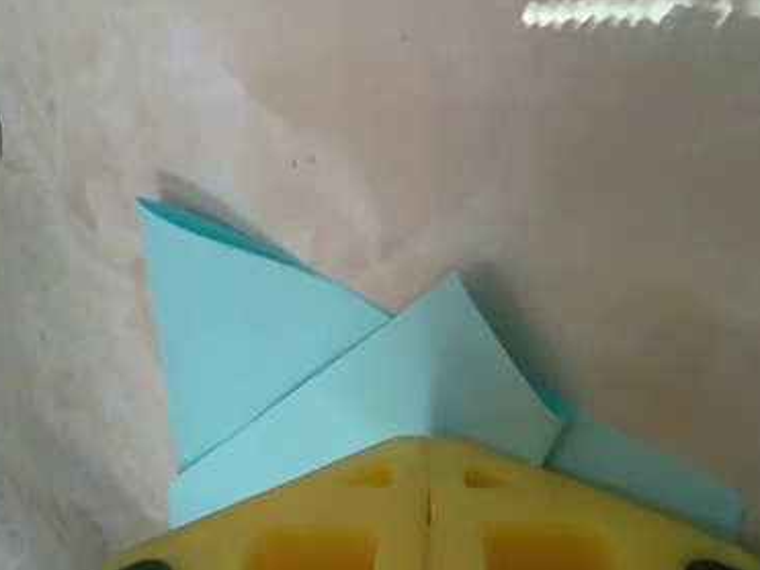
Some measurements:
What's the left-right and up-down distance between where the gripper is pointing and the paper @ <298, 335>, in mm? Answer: 18 to the left, 6 up
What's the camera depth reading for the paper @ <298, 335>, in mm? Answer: 108
